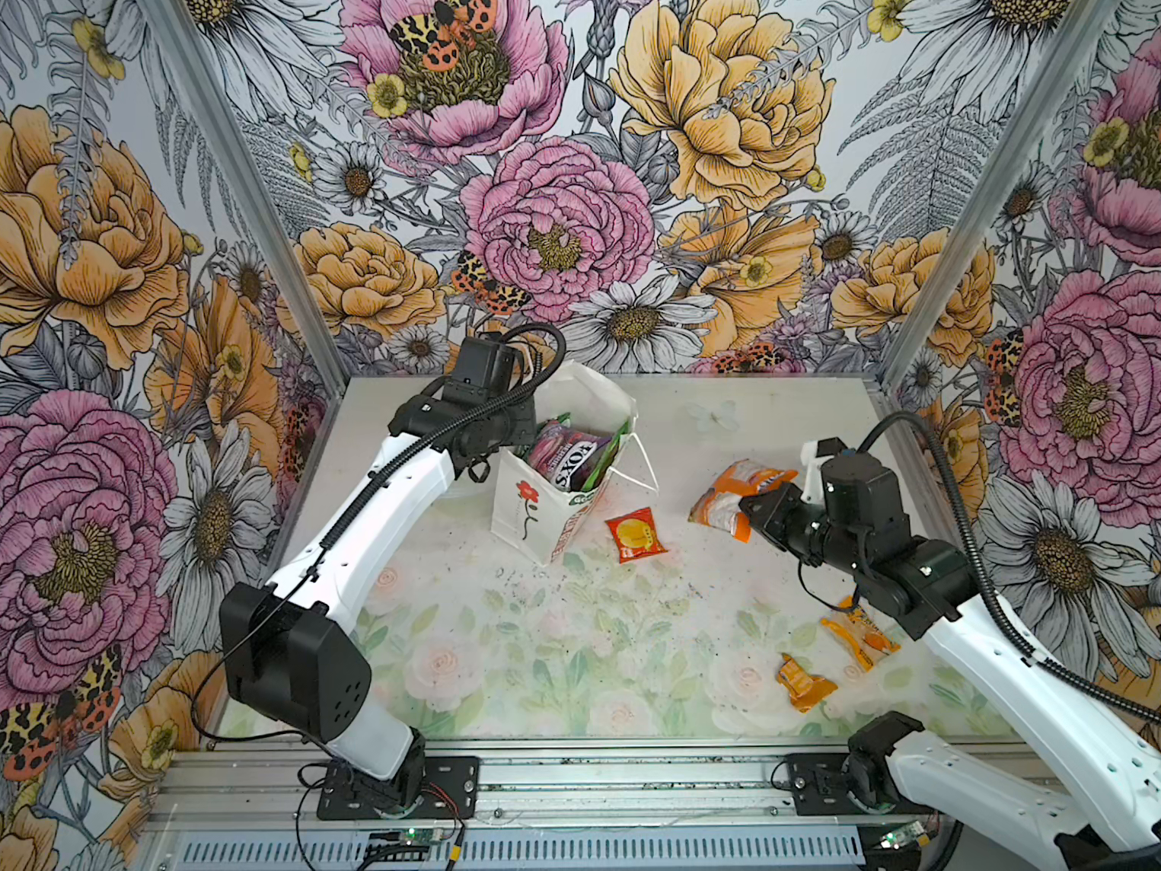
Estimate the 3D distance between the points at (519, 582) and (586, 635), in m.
0.14
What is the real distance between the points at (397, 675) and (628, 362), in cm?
74.1
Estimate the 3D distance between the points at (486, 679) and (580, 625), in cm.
15.8
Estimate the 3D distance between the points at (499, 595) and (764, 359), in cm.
74.8
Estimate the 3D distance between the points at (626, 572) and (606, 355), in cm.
48.5
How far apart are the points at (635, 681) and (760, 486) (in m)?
0.34
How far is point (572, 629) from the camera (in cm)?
88.9
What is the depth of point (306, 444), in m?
1.14
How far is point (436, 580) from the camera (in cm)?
93.9
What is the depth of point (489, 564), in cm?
95.8
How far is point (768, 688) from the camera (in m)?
0.84
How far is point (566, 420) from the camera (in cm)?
97.1
